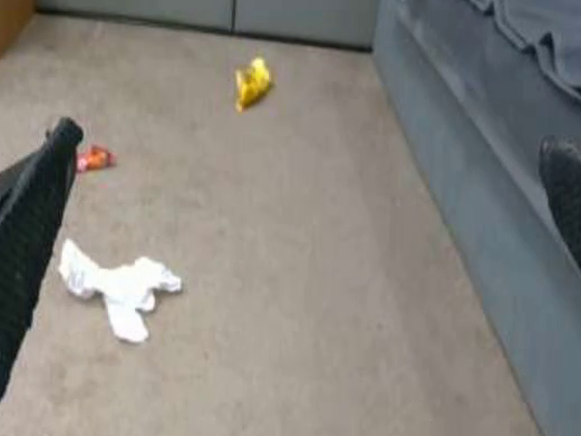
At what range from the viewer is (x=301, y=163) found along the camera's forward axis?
39.89 inches

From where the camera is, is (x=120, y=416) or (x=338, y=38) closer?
(x=120, y=416)

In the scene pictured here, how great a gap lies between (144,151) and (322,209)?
332mm

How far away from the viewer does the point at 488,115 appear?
0.729 m

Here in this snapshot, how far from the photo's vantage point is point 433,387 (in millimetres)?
667

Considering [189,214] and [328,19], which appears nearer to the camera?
[189,214]

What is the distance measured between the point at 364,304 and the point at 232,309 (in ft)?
0.591

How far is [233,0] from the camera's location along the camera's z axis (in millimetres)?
1427

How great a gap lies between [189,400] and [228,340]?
0.291ft

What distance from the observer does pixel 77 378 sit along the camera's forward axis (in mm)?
605

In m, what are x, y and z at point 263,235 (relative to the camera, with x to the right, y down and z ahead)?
(-0.042, 0.020, 0.839)

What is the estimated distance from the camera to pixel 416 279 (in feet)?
2.665

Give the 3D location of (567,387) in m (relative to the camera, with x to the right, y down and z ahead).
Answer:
(0.288, 0.132, 0.587)

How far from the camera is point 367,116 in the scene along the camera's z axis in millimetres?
1198

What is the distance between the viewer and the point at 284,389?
0.633m

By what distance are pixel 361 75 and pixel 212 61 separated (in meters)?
0.377

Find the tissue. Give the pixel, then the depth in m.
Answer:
[117, 284], 0.690 m

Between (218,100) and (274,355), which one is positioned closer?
(274,355)
